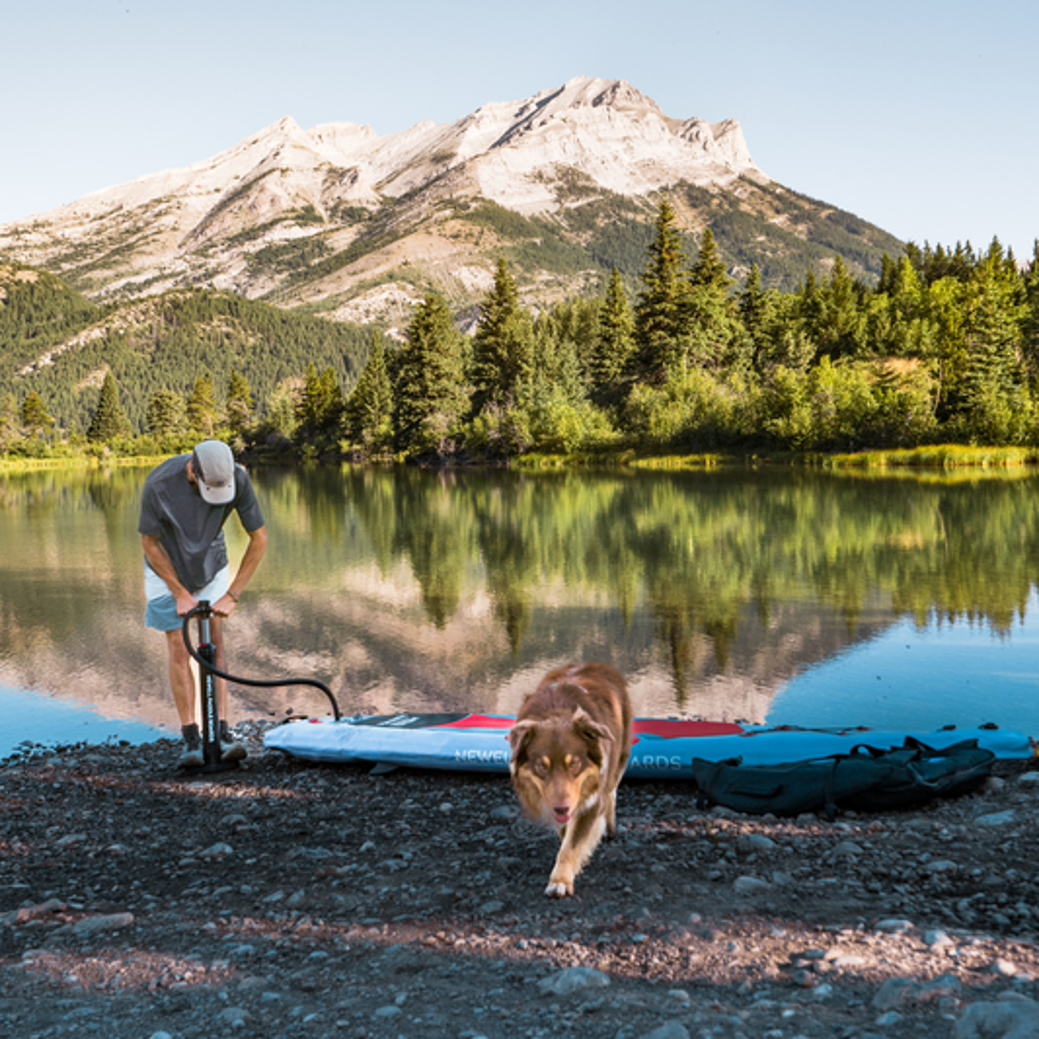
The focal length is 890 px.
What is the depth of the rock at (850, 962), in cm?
361.3
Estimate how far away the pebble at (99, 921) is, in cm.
447.3
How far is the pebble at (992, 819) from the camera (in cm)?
534.4
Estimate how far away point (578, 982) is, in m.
3.689
